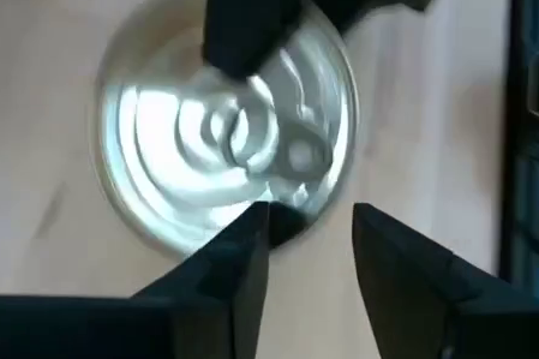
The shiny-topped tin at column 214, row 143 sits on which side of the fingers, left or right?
left
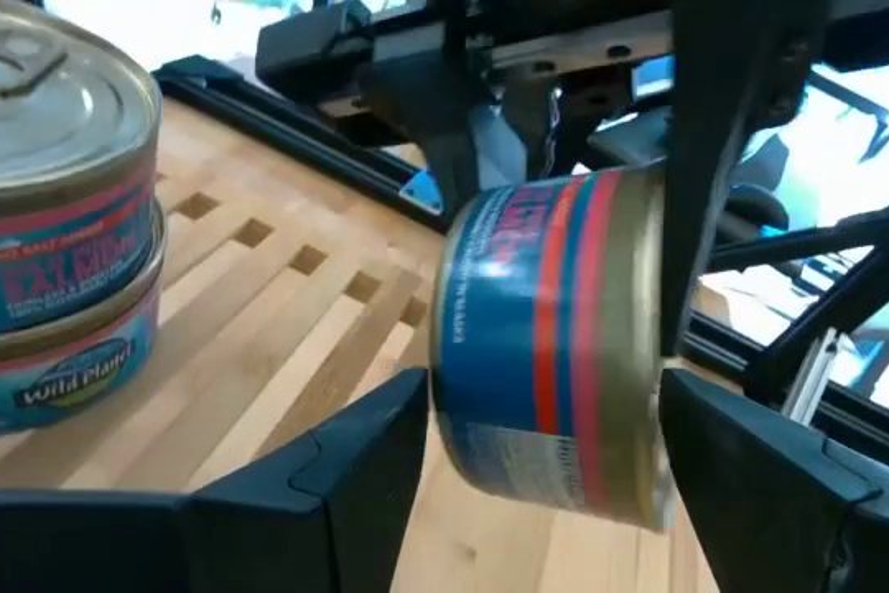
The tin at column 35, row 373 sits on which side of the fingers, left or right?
left
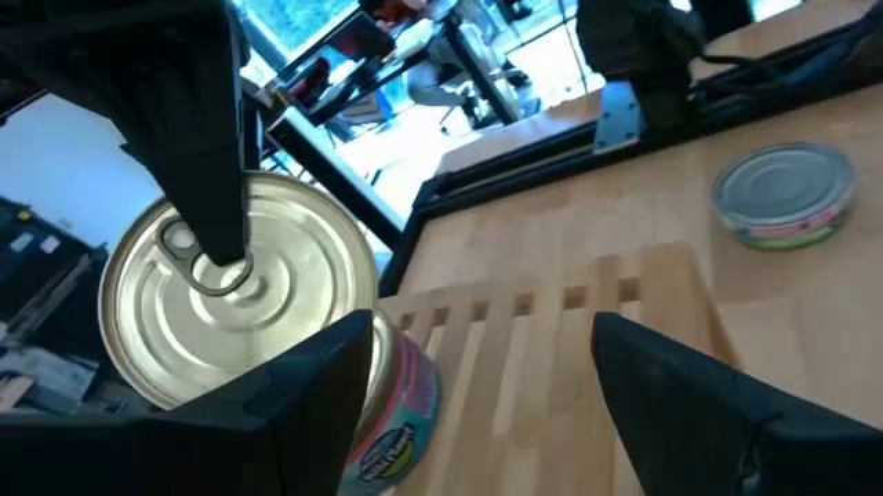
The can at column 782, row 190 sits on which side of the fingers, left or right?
right
